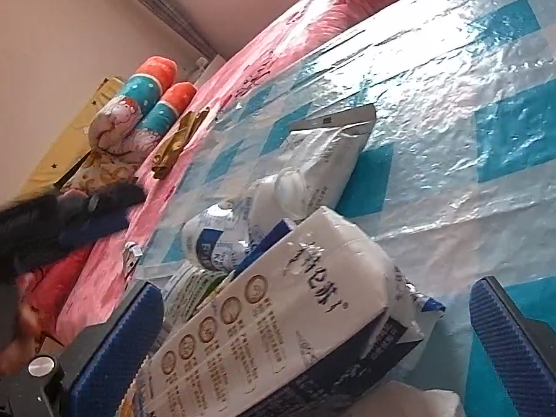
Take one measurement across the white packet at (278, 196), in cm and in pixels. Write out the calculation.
Real span: about 15.0 cm
Opposite edges: (203, 266), (374, 109)
Span in pixels = sqrt((374 - 203)^2 + (266 - 109)^2) = 232 px
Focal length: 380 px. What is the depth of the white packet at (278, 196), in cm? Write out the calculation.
Depth = focal length * real span / span in pixels = 380 * 15.0 / 232 = 24.6 cm
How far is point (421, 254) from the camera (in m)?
0.171
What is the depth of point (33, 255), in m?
0.211
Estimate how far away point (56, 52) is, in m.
2.339
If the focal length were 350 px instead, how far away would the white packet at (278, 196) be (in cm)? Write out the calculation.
Depth = focal length * real span / span in pixels = 350 * 15.0 / 232 = 22.6 cm
